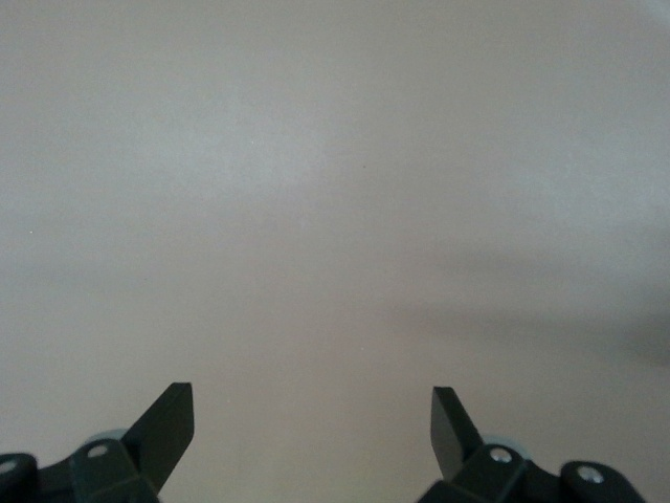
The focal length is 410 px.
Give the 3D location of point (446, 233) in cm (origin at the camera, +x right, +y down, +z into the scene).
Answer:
(15.7, -3.3, 59.0)

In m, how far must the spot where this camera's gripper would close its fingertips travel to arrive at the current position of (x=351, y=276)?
0.45

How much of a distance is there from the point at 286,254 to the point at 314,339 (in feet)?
0.45

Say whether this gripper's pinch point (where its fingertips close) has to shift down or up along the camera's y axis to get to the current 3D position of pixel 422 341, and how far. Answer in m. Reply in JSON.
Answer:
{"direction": "down", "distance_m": 0.066}

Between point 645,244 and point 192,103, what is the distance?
0.69 m

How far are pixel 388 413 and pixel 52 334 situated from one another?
55.6 cm

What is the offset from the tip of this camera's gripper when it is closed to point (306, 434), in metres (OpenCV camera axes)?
(-0.041, 0.222, 0.480)

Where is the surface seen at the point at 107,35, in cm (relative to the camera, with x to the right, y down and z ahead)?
(-33.9, -32.4, 59.0)

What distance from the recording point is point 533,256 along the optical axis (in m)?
0.58

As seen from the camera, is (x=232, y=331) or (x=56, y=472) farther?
(x=232, y=331)

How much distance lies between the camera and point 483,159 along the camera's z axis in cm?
57.4

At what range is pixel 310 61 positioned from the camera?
0.57 m

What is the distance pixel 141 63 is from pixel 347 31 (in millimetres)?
304

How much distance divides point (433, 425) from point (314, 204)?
476mm

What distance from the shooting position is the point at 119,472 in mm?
96

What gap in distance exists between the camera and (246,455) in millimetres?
657

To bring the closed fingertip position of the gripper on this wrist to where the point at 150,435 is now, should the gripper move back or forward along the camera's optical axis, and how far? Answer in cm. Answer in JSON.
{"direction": "back", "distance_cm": 4.8}

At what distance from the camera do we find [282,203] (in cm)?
60.2

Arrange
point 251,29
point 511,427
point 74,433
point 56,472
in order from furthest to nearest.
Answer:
point 74,433, point 511,427, point 251,29, point 56,472

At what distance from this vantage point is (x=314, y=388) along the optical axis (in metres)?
0.63

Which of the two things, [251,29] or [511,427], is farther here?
[511,427]

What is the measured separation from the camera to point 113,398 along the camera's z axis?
2.168 ft

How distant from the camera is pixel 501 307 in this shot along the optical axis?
0.60 metres

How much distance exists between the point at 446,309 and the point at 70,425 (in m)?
0.65

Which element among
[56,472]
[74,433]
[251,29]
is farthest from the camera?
[74,433]

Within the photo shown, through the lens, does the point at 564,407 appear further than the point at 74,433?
No

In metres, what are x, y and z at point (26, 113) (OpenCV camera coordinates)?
(-0.475, -0.217, 0.613)
